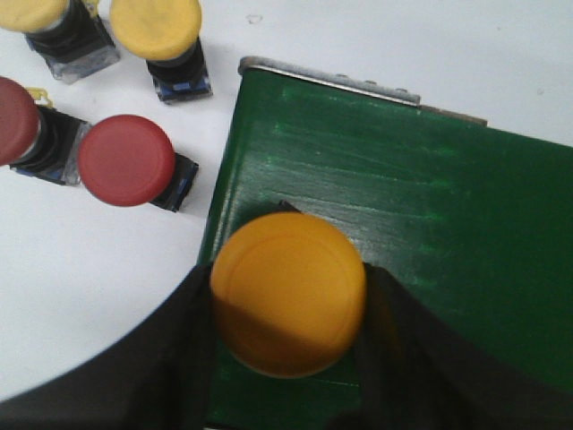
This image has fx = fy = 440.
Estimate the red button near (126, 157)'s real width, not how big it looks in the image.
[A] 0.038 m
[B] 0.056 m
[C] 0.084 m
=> A
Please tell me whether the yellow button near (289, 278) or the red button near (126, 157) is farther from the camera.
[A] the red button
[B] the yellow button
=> A
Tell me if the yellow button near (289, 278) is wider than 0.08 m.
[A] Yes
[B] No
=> B
